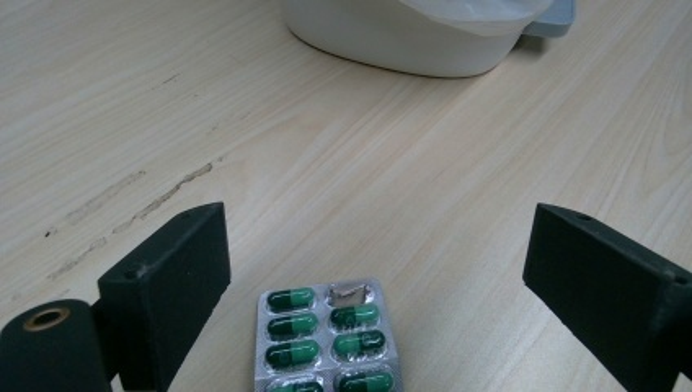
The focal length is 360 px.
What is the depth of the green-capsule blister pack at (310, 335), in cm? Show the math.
Actual size ≈ 5.8 cm
Edge pixels: (257, 335), (392, 335)
Size in the image = 392 - 257 = 135 px
Depth = focal length * actual size / size in the image = 360 * 5.8 / 135 = 15.5 cm
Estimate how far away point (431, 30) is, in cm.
21.2
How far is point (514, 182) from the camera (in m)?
0.205
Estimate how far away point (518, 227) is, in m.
0.190
